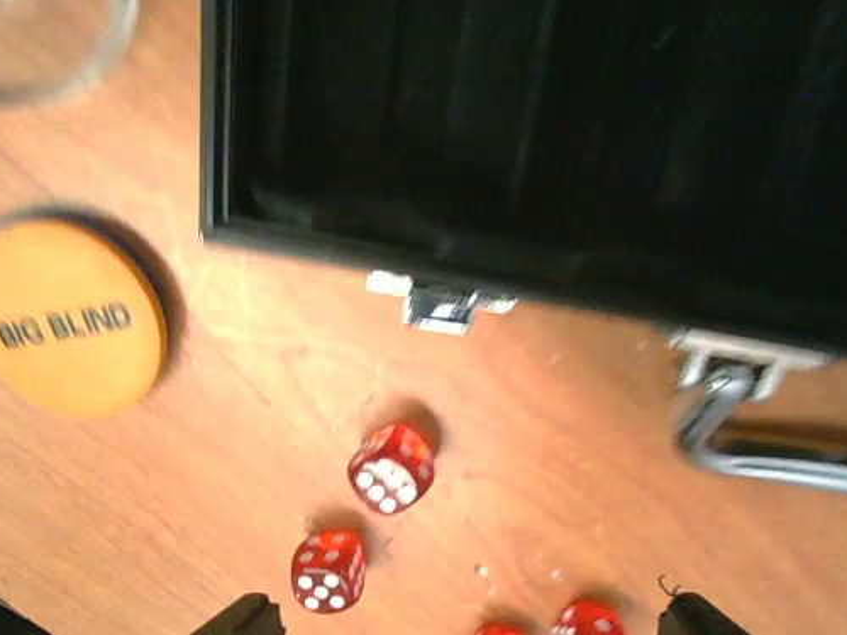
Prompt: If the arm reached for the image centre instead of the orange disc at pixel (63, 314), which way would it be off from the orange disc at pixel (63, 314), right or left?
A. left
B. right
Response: B

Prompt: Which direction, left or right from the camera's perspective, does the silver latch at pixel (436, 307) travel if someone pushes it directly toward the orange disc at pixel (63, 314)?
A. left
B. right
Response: A

